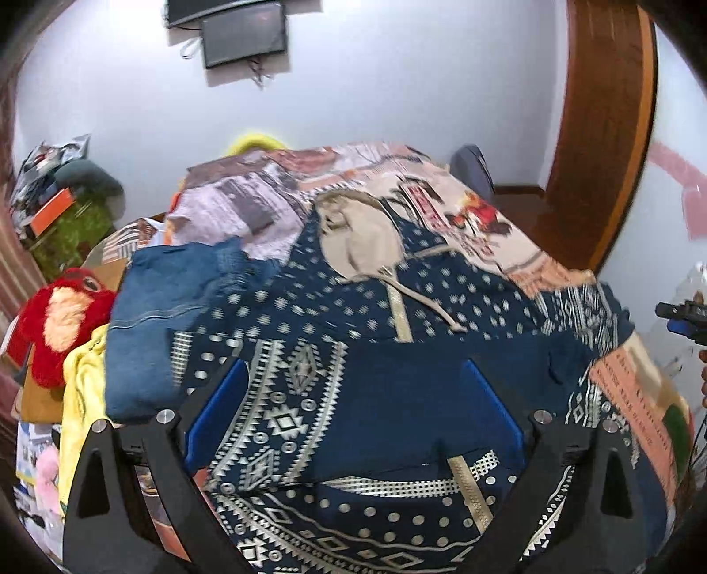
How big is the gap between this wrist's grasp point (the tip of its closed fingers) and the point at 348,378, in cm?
14.4

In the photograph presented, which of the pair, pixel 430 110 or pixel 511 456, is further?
pixel 430 110

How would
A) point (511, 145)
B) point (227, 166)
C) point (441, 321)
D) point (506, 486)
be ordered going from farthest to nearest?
point (511, 145) → point (227, 166) → point (441, 321) → point (506, 486)

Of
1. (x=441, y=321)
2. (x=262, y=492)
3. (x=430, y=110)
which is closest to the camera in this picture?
(x=262, y=492)

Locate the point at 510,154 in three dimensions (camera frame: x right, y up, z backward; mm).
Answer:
(1150, 962, -1578)

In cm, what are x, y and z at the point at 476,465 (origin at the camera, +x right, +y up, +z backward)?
(10.4, -15.4, -17.6)

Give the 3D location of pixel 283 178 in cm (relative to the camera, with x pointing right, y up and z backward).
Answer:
(-17.4, 26.2, -61.1)

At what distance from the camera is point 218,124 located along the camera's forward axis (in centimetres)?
107.1

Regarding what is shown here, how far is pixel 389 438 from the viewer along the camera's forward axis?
213 millimetres

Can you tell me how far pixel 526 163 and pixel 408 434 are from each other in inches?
87.84

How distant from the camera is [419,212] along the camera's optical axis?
1.787 feet

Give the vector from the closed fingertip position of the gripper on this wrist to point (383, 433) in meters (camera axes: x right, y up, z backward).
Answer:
(0.027, -0.100, -0.088)

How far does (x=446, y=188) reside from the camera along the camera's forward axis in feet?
2.016

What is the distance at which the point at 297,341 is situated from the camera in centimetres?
26.0

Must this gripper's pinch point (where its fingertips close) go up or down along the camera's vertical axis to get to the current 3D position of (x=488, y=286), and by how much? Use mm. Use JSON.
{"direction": "up", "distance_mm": 33}

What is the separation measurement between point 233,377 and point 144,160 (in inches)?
63.31

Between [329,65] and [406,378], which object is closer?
[406,378]

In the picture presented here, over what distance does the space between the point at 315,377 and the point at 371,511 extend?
0.140m

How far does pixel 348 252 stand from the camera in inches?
16.34

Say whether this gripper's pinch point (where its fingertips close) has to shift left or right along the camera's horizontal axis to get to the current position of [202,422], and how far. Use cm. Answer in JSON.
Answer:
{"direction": "left", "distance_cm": 4.9}

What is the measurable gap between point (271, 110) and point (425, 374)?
137.4 cm

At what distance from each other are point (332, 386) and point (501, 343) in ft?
0.671

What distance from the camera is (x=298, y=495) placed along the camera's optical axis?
182 millimetres

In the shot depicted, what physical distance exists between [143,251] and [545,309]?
2.018 feet

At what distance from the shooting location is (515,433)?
0.208ft

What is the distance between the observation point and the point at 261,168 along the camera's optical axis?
596mm

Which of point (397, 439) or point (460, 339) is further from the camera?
point (460, 339)
